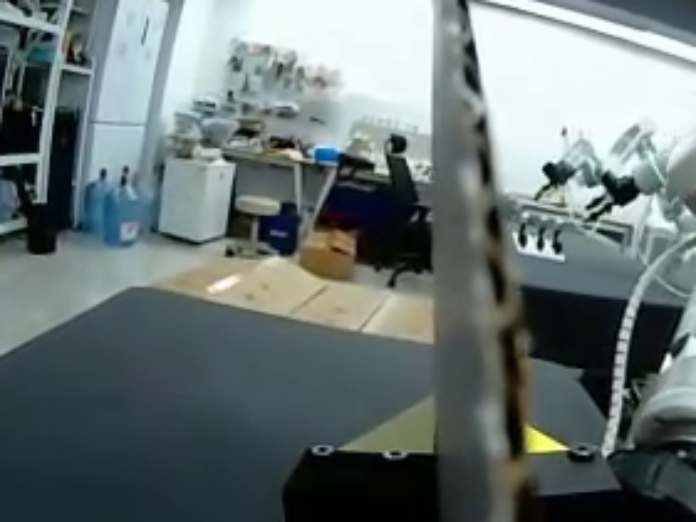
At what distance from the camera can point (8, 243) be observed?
2995 mm

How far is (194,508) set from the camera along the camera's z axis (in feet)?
1.149

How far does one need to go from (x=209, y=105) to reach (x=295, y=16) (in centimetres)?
119.6

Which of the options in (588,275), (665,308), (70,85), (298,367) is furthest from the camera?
(70,85)

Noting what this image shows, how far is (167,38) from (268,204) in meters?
1.891

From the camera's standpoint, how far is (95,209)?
3.472 metres

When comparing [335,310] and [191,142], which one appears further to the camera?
[191,142]

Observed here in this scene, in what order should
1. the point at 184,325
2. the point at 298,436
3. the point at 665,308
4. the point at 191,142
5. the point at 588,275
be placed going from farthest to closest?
the point at 191,142, the point at 588,275, the point at 665,308, the point at 184,325, the point at 298,436

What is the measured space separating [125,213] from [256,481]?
11.356ft

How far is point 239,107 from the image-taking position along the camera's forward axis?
4.785 metres

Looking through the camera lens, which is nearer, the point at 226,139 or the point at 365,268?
the point at 365,268

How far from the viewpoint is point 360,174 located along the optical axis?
428.2 centimetres

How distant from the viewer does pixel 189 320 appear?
0.699 metres

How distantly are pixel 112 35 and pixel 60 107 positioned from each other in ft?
2.135

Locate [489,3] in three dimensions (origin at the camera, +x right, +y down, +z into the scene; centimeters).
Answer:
(129.5, -249.5, 448.1)

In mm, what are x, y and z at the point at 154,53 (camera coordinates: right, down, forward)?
(-1754, -1733, 4095)

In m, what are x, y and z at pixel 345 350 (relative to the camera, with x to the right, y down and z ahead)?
(-0.005, 0.119, 0.695)

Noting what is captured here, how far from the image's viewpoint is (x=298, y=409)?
1.722ft

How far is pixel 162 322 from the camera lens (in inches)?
26.34

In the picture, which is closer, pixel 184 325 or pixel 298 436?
pixel 298 436

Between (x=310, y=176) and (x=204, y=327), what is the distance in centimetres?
391.5

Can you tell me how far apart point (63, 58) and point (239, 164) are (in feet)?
6.272

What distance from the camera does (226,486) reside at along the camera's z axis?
15.13 inches
